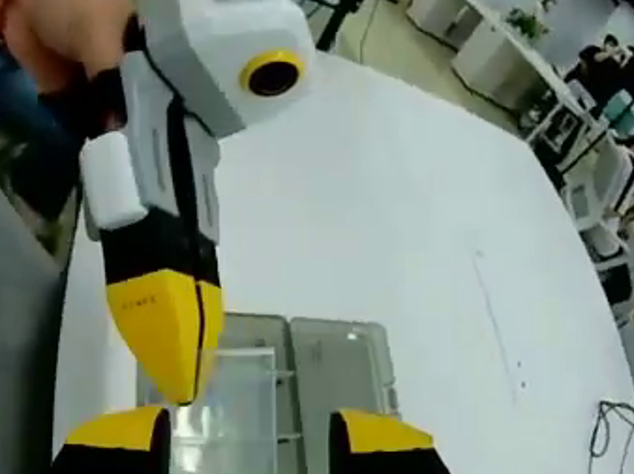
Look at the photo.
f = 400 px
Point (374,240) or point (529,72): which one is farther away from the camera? Point (529,72), by depth.
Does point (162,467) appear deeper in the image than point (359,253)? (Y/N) N.
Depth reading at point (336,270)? Roughly 46.8 centimeters from the viewpoint.
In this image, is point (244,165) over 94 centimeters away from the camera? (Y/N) N.
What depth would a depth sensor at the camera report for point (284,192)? That's 50.0 centimeters.
